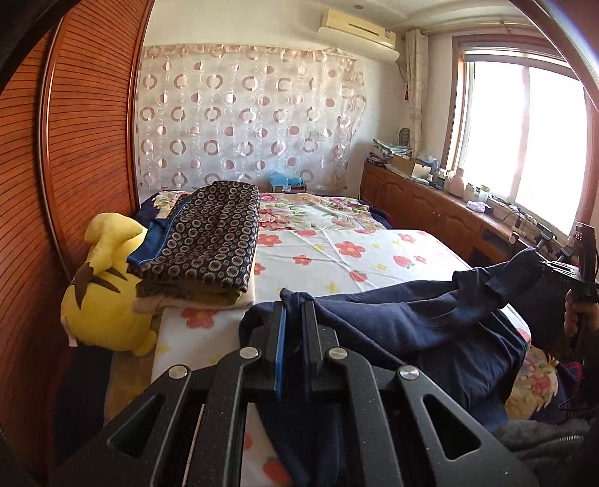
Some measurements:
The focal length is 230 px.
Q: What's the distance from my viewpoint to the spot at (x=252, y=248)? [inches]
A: Approximately 13.0 inches
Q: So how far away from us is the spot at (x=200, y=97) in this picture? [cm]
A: Approximately 153.9 centimeters
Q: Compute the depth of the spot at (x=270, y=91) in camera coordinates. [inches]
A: Approximately 65.6 inches
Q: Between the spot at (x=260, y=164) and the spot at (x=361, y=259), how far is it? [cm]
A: Approximately 182.6 centimeters
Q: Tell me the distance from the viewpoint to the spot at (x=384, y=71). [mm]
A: Approximately 1708 millimeters
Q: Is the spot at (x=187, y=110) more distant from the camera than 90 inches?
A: No
